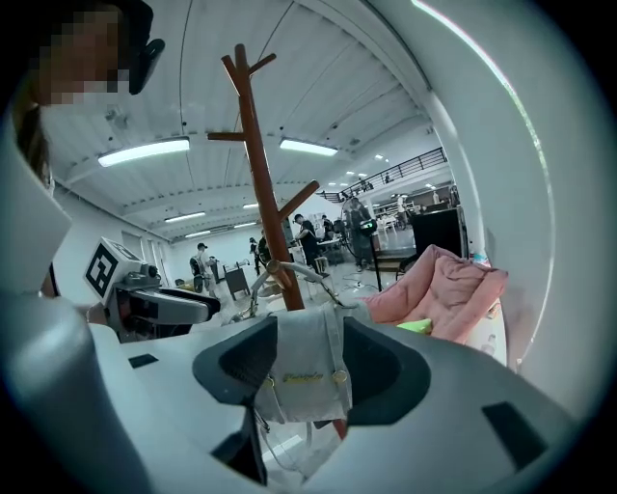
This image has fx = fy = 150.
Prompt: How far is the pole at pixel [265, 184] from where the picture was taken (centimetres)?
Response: 22.6 cm

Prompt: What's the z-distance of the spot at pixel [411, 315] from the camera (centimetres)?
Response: 73.9 cm

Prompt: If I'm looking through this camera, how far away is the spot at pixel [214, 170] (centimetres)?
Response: 244.4 cm

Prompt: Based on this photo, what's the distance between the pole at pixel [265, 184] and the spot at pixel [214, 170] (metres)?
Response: 3.235 m

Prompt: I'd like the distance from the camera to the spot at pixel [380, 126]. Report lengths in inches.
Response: 89.5 in

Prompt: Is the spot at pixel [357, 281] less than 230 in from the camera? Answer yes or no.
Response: Yes

